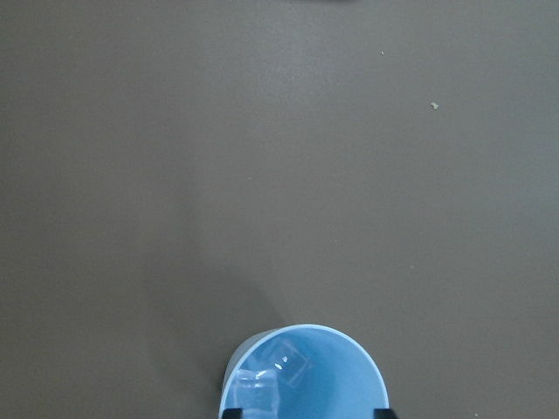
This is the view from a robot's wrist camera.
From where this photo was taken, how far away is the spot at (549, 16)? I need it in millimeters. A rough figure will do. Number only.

376

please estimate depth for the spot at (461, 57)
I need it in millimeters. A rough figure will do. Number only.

341

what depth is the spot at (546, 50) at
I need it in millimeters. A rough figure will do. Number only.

366

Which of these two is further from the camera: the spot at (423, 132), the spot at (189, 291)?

spot at (423, 132)

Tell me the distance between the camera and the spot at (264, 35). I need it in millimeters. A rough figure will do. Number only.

301

